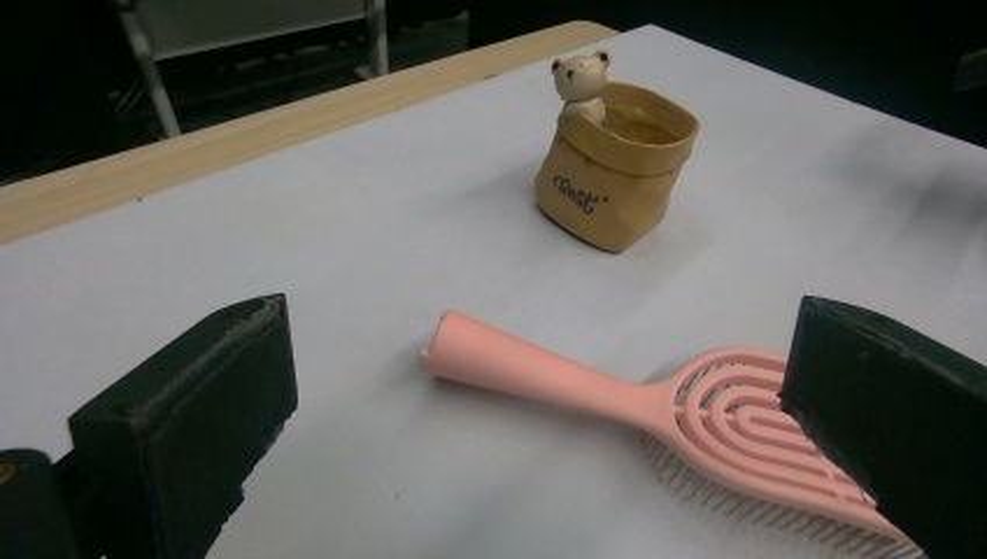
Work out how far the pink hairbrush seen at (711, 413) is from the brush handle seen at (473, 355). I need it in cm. 10.2
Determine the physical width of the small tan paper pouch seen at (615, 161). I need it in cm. 7.1
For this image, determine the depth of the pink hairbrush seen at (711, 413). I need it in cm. 20.8
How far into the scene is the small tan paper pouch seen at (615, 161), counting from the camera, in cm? 27.5
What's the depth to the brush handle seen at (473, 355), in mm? 217
